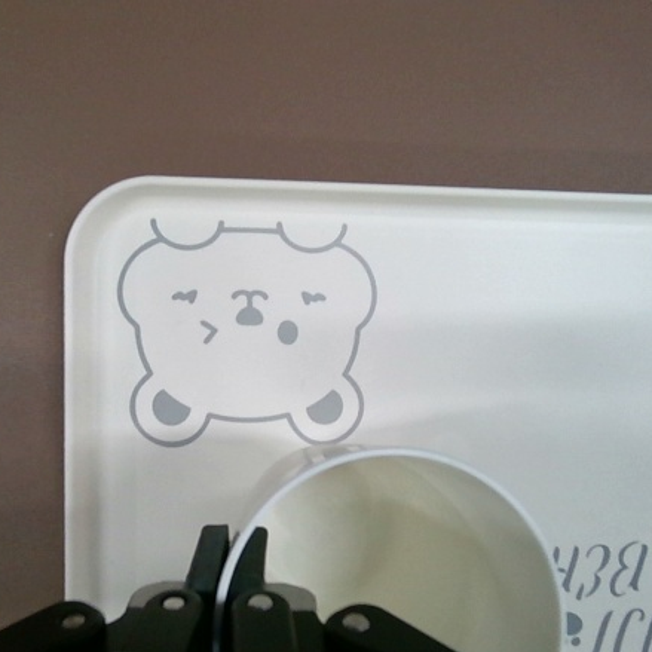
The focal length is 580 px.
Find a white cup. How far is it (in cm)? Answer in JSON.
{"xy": [412, 572], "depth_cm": 19.7}
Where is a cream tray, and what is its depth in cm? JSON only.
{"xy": [501, 299], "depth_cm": 24.1}
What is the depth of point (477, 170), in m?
0.240
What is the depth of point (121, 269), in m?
0.226
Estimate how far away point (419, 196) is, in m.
0.232
